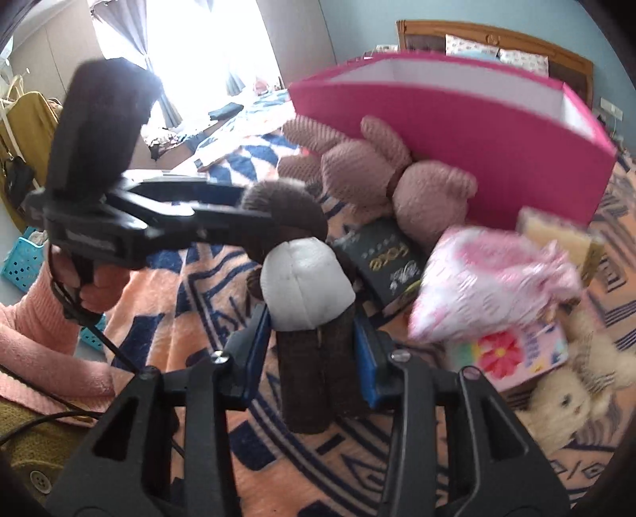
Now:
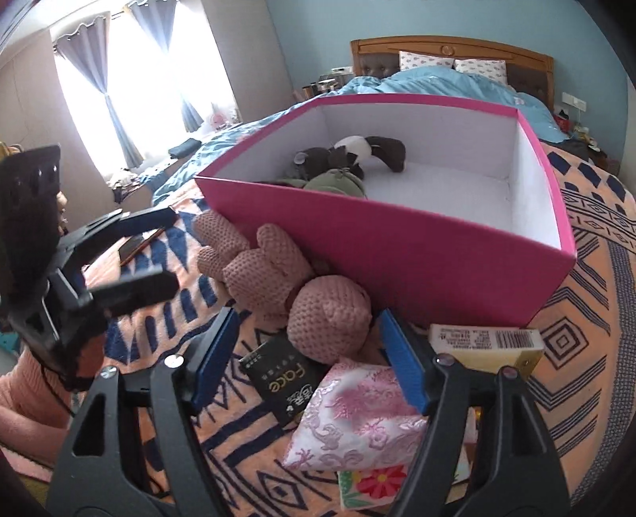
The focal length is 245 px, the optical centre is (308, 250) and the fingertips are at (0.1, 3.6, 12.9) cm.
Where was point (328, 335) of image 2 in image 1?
[441, 200]
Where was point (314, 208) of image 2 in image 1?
[415, 101]
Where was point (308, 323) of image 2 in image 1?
[424, 188]
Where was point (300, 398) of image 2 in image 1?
[404, 274]
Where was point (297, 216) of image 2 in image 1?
[397, 110]
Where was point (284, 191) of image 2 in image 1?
[387, 87]
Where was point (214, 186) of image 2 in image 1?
[309, 90]
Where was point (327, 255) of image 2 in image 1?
[424, 149]
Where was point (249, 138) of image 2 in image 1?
[332, 71]
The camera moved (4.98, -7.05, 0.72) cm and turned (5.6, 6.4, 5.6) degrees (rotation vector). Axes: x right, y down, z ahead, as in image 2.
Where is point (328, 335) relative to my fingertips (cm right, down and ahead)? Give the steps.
Match in image 1: (441, 200)
Lens distortion: too large to triangulate
Estimated depth ≈ 12.8 cm
Right of the camera ≈ 1.1 cm
Down from the camera ≈ 4.7 cm
Offset = (right, down, depth) - fingertips = (1.1, 4.7, 12.8) - (0.1, 3.6, 12.9) = (1.0, 1.1, -0.1) cm
If I closed now, would that point be between the fingertips? yes
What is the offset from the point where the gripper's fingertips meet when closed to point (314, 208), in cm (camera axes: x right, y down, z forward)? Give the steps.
Match in image 1: (415, 101)
Lens distortion: too large to triangulate
Estimated depth ≈ 13.9 cm
Right of the camera = (x - centre x) * depth / focal length = (314 - 308) * 13.9 / 245 = 0.3 cm
Down from the camera = (y - centre y) * depth / focal length = (208 - 250) * 13.9 / 245 = -2.4 cm
Offset = (right, down, depth) - fingertips = (0.3, -2.4, 13.9) - (0.1, 3.6, 12.9) = (0.2, -6.0, 1.0) cm
If I closed now, would that point be between the fingertips? no
